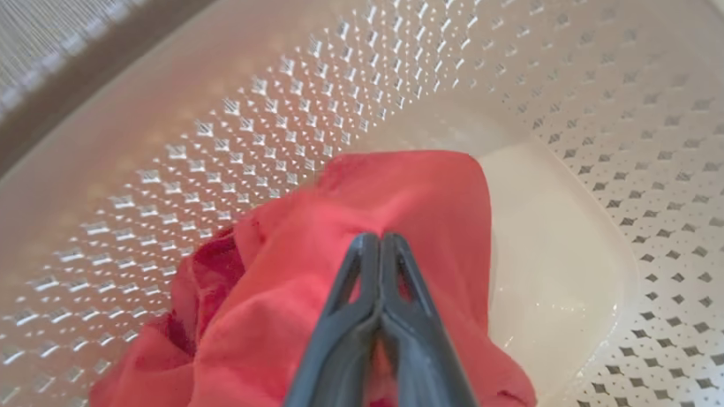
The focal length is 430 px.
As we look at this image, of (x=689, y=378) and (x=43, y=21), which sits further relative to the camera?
(x=43, y=21)

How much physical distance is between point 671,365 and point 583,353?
2.23 inches

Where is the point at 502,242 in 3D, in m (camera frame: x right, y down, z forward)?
(0.087, 0.024, 0.263)

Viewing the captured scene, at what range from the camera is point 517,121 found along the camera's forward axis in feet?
0.75

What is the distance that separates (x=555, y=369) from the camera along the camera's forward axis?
248 mm

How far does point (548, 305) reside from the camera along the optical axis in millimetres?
259

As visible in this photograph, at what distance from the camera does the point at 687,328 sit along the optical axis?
0.635 ft

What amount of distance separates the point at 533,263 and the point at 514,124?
89mm

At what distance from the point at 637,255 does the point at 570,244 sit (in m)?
0.04

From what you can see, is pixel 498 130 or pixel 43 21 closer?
pixel 498 130

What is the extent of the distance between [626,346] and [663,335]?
0.02 metres

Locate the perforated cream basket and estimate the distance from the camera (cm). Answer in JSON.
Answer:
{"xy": [628, 311], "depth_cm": 23.8}

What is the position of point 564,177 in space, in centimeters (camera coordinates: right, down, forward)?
(12.0, -1.5, 24.7)

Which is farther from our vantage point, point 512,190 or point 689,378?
point 512,190

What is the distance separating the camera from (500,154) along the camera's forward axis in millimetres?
258

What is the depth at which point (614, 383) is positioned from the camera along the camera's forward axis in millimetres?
221

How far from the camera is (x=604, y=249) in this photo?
25.0 centimetres

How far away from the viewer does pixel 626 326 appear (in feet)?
0.77
